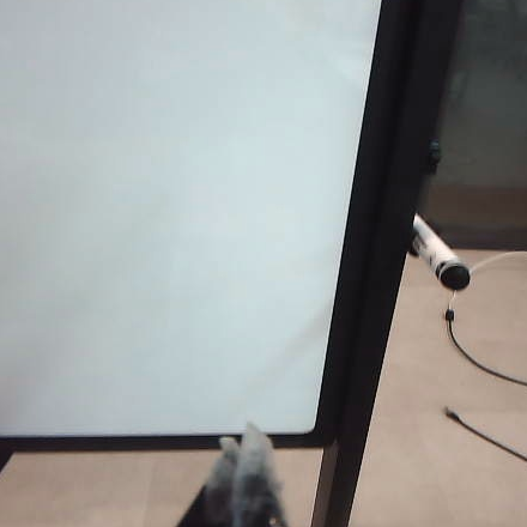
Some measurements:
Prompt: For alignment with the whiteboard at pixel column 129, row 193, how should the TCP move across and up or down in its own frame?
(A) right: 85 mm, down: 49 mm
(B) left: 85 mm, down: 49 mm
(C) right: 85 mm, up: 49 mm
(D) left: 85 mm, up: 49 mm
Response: (B)

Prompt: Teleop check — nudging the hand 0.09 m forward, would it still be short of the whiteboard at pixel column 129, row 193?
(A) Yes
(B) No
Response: (A)

